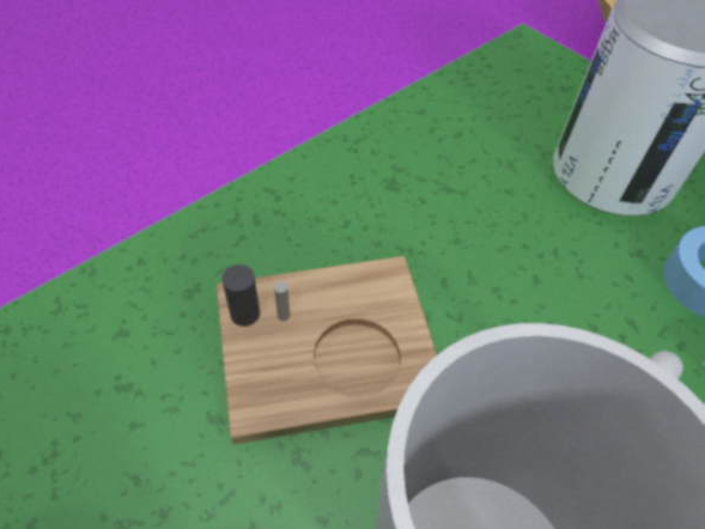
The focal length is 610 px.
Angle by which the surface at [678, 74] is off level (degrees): 90
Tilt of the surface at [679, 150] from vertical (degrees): 0
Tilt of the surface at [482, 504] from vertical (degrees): 90
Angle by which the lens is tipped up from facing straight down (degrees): 37
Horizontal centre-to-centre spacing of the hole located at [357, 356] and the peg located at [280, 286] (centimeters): 4.3
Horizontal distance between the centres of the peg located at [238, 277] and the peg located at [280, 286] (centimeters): 2.0
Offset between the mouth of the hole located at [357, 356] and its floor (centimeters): 0.6
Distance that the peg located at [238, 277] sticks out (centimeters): 3.2
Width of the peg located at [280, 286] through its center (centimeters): 0.7
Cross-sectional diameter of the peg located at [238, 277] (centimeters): 1.5
